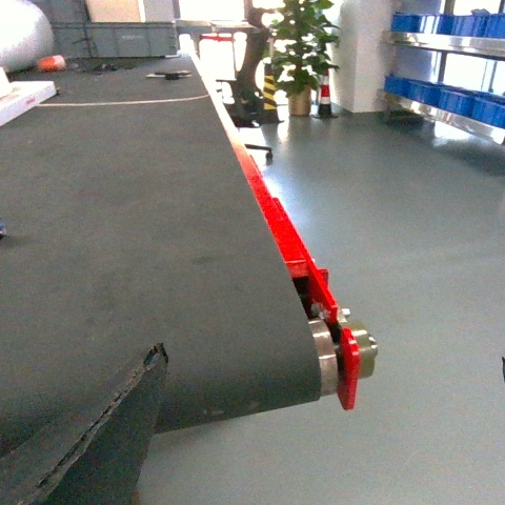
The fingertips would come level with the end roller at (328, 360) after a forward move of 10 inches.
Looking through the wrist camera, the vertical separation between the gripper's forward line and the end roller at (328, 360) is 9 inches down.
